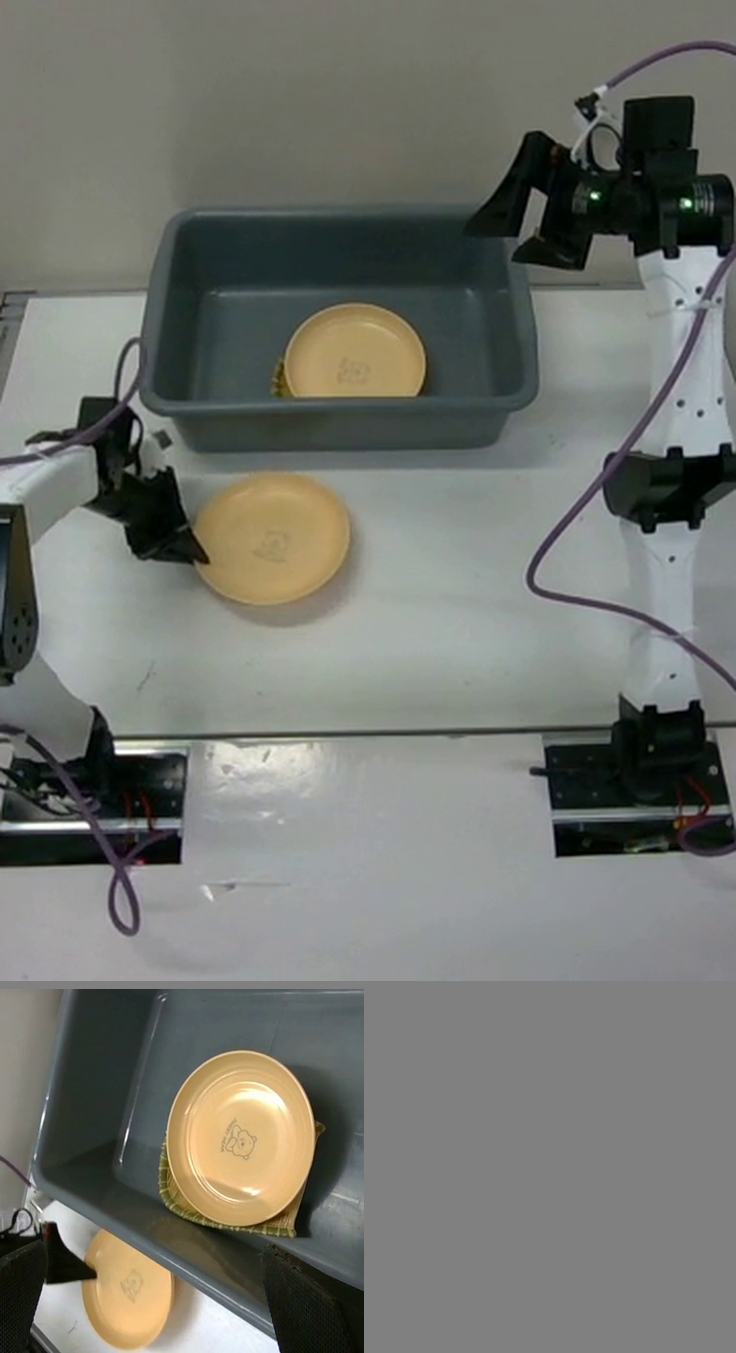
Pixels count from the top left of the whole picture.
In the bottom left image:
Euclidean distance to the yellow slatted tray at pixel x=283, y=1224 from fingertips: 29.4 cm
